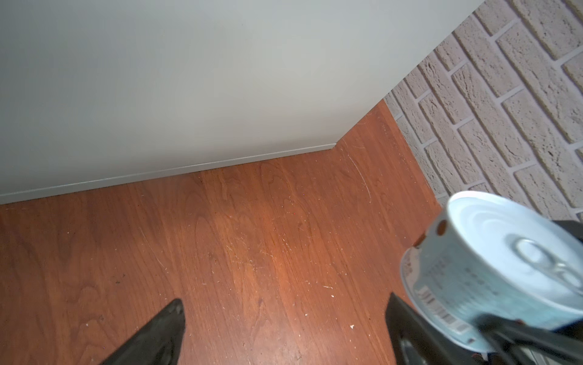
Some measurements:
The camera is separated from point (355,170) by 48 cm.
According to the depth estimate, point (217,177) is 34 cm from the camera.
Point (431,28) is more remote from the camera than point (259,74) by 3 cm.
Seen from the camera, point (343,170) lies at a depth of 46 cm.
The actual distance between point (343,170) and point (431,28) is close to 27 cm.
